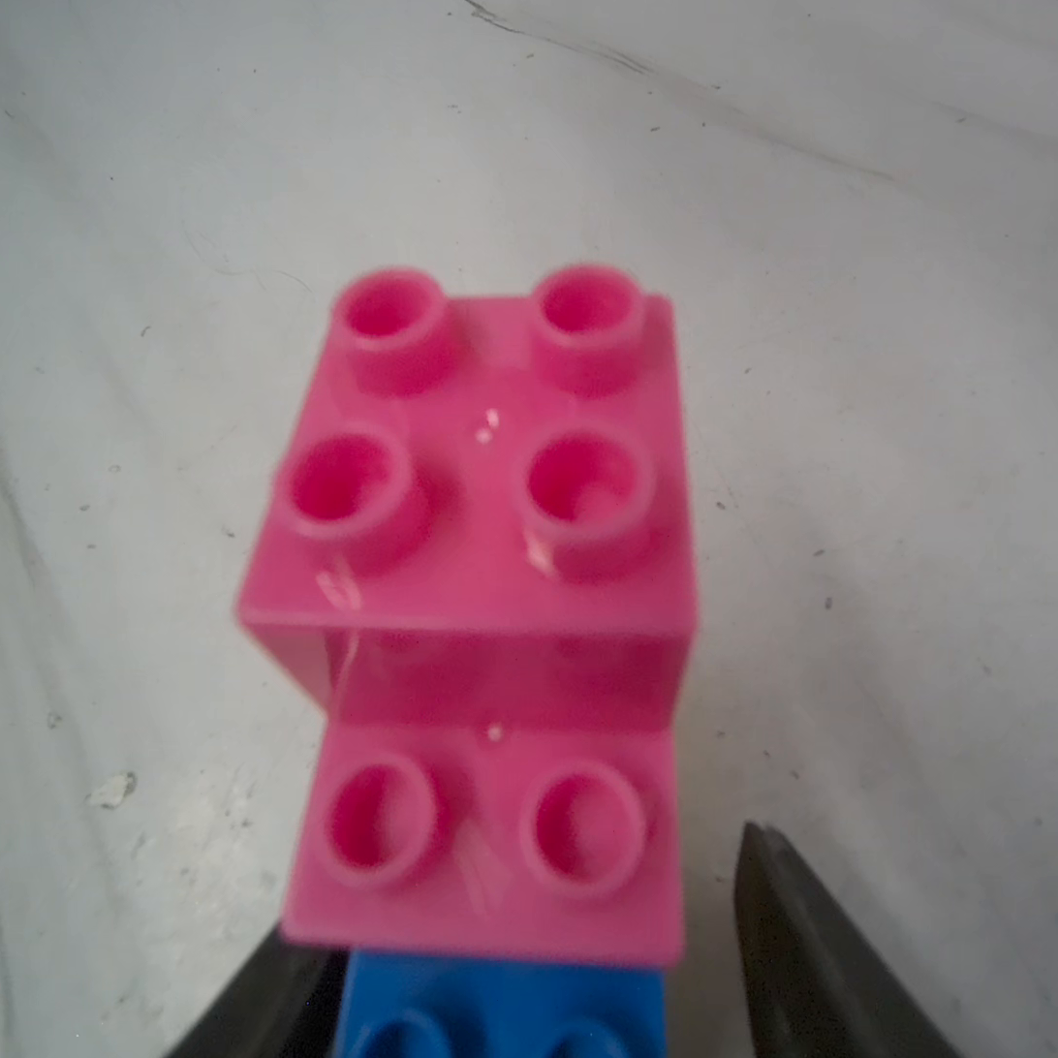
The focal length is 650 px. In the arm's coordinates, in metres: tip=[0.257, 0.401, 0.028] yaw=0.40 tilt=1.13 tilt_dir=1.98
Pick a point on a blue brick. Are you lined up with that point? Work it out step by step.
Blue brick: pixel (443, 1041)
Going straight down, the gripper lands at: (559, 885)
Gap right in the image ≈ -0.010 m
Gap up in the image ≈ -0.019 m
Image right, in the arm's axes = (cos(yaw), sin(yaw)) = (cos(0.40), sin(0.40)) = (0.921, 0.389)
Image up, in the arm's axes = (-sin(yaw), cos(yaw)) = (-0.389, 0.921)
Move = gap right * image right + gap up * image up = -0.010 * (0.921, 0.389) + (-0.019) * (-0.389, 0.921) = (-0.002, -0.021) m
New position = tip + move = (0.257, 0.401) + (-0.002, -0.021) = (0.255, 0.380) m
Length of the move = sqrt((-0.002)^2 + (-0.021)^2) = 0.021 m
Lined up (within 0.02 m)? 0.021 >= 0.02, so no
